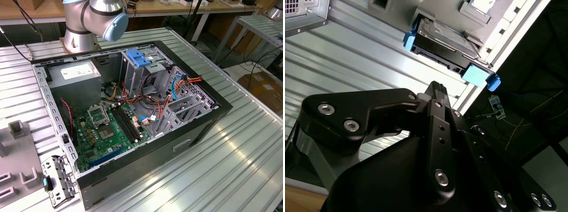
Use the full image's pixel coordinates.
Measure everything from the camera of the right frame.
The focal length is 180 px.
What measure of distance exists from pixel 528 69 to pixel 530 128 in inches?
21.94

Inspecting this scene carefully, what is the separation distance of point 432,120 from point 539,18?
4.183ft

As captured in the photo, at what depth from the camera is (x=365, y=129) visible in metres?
0.074

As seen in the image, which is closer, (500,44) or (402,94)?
(402,94)

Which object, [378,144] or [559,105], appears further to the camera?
[559,105]

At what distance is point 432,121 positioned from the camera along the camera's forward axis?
0.315 feet

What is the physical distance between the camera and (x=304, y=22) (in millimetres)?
260

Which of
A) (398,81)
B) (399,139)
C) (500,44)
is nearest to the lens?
(500,44)

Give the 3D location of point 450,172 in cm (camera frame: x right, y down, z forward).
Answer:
(1.0, 2.7, 6.9)

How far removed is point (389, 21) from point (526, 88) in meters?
1.258

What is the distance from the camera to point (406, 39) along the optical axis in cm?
17.8

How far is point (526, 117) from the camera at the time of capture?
1413 mm

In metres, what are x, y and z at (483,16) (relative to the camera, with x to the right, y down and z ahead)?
(0.098, -0.151, 0.296)

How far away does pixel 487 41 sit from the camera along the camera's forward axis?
33.3cm

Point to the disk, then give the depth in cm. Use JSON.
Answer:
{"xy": [440, 44], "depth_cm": 18.7}

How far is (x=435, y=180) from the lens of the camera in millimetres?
63

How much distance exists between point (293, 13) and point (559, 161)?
1.849 m

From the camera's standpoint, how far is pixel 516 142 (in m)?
1.573
